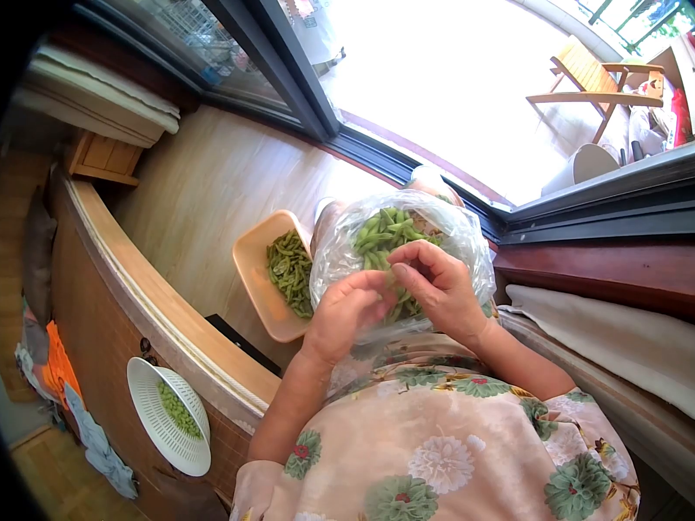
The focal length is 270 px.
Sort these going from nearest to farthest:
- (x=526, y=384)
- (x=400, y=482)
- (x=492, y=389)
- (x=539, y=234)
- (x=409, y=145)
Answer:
(x=400, y=482) < (x=492, y=389) < (x=526, y=384) < (x=539, y=234) < (x=409, y=145)

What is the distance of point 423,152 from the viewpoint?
2.719 ft

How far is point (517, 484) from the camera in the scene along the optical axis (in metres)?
0.120

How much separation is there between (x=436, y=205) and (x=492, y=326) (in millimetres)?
180

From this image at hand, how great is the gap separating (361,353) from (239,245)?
1.701 feet

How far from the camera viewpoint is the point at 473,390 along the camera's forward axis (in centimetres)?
21.6

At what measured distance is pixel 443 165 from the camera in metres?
0.809

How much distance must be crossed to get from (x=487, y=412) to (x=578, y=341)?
0.983 feet

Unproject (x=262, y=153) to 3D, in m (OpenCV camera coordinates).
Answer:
(-0.341, -0.422, 0.959)

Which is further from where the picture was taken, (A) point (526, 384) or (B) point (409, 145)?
(B) point (409, 145)

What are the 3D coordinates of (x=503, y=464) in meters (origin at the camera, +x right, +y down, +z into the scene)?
(0.123, 0.167, 0.141)

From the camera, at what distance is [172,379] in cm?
38.6

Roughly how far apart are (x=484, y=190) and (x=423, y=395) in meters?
0.750

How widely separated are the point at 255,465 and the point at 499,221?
93.9cm

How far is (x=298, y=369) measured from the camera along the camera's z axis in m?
0.284

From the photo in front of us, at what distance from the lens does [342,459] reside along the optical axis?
18.8cm

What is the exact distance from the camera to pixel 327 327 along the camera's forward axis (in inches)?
11.05

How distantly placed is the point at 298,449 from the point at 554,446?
248 mm

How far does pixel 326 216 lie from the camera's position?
446 millimetres

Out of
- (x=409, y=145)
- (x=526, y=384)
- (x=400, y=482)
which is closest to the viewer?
(x=400, y=482)

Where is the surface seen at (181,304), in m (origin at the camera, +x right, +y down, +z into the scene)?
(-0.463, 0.110, 0.627)

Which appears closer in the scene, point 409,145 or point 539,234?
point 539,234
